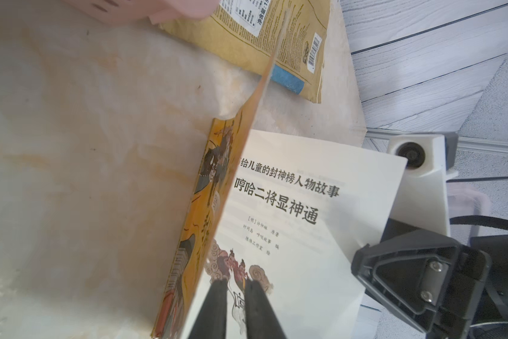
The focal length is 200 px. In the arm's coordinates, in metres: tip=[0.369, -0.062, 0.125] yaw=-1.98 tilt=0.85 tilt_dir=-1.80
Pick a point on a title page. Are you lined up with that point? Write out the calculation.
Title page: pixel (294, 229)
Going straight down, the gripper lands at: (129, 203)
Offset right in the image ≈ 0.077 m
Offset up in the image ≈ -0.015 m
Image right, in the arm's axes = (cos(yaw), sin(yaw)) = (cos(-1.98), sin(-1.98)) = (-0.398, -0.917)
Image up, in the arm's axes = (-sin(yaw), cos(yaw)) = (0.917, -0.398)
Move = offset right · image right + offset up · image up = 0.077 · (-0.398, -0.917) + (-0.015) · (0.917, -0.398) = (-0.044, -0.065) m
Goal = tip + move = (0.369, -0.062) + (-0.044, -0.065) = (0.325, -0.127) m
Distance to move = √((-0.044)² + (-0.065)²) = 0.078 m
Lined up (within 0.02 m)? 0.078 ≥ 0.02, so no
